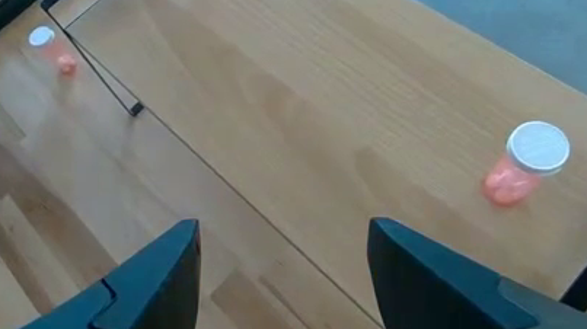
- Tell me the sideways distance I'd have to cover to line up with the pink bottle at <536, 155>. Report lengths in cm.
= right 13.0
- What's the depth to the pink bottle at <536, 155>? Report lengths in cm.
= 22.9
